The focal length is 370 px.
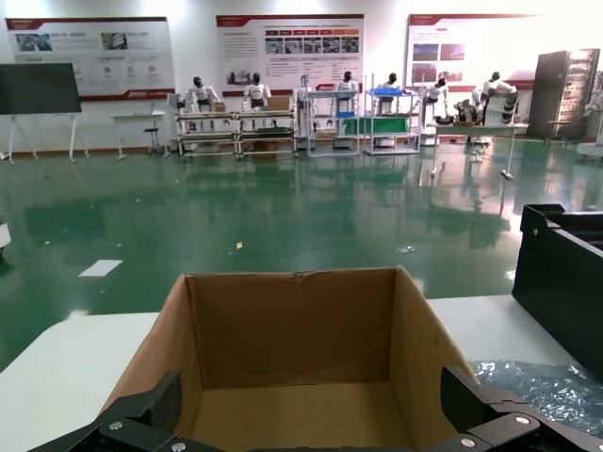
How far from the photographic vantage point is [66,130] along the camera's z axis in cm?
650.5

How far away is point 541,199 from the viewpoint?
3837mm

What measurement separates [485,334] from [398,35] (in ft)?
25.757

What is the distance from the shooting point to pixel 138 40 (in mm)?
6497

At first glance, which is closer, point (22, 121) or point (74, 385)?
point (74, 385)

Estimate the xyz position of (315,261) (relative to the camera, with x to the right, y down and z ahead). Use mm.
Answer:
(117, 266, 2670)

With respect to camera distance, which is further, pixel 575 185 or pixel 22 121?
pixel 22 121

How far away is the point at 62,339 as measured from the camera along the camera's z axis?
54.0cm

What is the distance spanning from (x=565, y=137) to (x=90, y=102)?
876.3 centimetres

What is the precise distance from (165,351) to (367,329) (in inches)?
8.69

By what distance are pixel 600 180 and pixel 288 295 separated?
17.895ft

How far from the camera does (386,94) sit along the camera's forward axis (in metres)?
6.158

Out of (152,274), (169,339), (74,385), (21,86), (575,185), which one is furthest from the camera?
(21,86)

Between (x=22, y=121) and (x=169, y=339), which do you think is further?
(x=22, y=121)

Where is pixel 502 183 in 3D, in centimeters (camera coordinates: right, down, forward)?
(247.7, -50.1, 446.5)

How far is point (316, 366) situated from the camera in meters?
0.446

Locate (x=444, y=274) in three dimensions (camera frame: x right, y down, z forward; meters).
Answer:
(0.943, 0.326, 2.394)

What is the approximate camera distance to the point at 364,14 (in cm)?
701.8

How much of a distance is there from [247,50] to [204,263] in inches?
222.05

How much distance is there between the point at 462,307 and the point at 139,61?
7433 mm

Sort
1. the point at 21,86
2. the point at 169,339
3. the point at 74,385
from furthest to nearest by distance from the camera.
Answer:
the point at 21,86 → the point at 74,385 → the point at 169,339

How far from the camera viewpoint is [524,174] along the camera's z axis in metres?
4.804

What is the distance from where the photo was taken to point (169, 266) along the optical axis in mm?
2698
